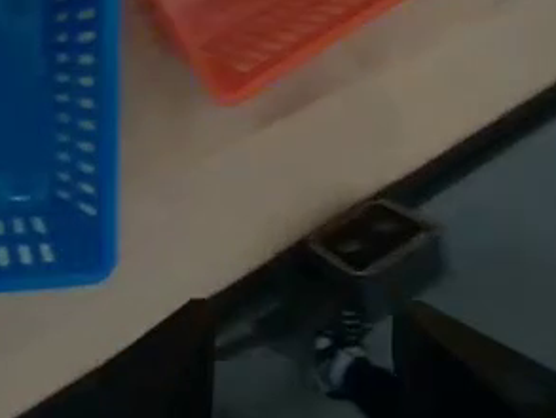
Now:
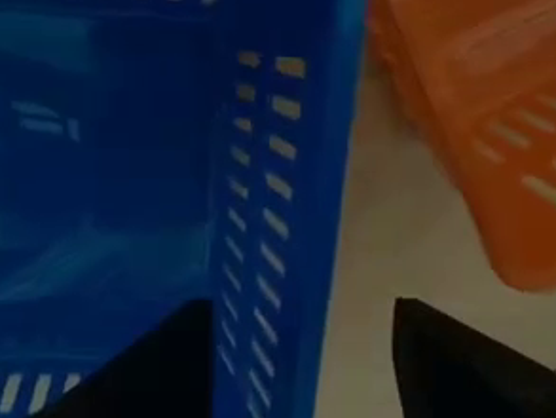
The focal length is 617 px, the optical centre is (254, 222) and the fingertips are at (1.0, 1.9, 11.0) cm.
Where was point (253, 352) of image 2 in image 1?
[79, 188]
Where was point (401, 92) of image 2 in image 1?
[158, 21]
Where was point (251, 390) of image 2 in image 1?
[79, 211]
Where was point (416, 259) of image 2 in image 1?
[180, 125]
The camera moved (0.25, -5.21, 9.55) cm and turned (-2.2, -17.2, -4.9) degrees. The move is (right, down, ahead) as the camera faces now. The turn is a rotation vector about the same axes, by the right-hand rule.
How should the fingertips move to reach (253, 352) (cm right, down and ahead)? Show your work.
Match in image 1: (79, 188)
Lens distortion: small
Without the rotation = (79, 188) rotated by (2.2, 17.2, 4.9) degrees = (273, 159)
Disparity in y = 159 - 352 = -193 px
Pixels from centre = 159 - 222 = -63 px
Depth = (focal length * move down - pixels from centre * move ahead) / disparity = (617 * (-5.21) - (-63) * 9.55) / (-193) = (-3214.57 - (-601.65)) / (-193) = -2612.92 / (-193) = 13.5 cm
Right of the camera = (x - centre x) * depth / focal length = (253 - 254) * 13.5 / 617 = 0.0 cm
Down from the camera = (y - centre y) * depth / focal length = (352 - 222) * 13.5 / 617 = 2.8 cm
From the fingertips = (right, down, depth) - fingertips = (0.0, 2.8, 13.5) - (1.0, 1.9, 11.0) = (-1.0, 0.9, 2.5) cm
Would the fingertips close on that exact spot? no
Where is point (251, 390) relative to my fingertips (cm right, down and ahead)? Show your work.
Match in image 1: (79, 211)
Lens distortion: small
Without the rotation = (79, 211) rotated by (2.2, 17.2, 4.9) degrees = (271, 181)
Disparity in y = 181 - 390 = -209 px
Pixels from centre = 181 - 222 = -41 px
Depth = (focal length * move down - pixels from centre * move ahead) / disparity = (617 * (-5.21) - (-41) * 9.55) / (-209) = (-3214.57 - (-391.55)) / (-209) = -2823.02 / (-209) = 13.5 cm
Right of the camera = (x - centre x) * depth / focal length = (251 - 254) * 13.5 / 617 = -0.1 cm
Down from the camera = (y - centre y) * depth / focal length = (390 - 222) * 13.5 / 617 = 3.7 cm
From the fingertips = (right, down, depth) - fingertips = (-0.1, 3.7, 13.5) - (1.0, 1.9, 11.0) = (-1.1, 1.8, 2.5) cm
Would the fingertips close on that exact spot? no
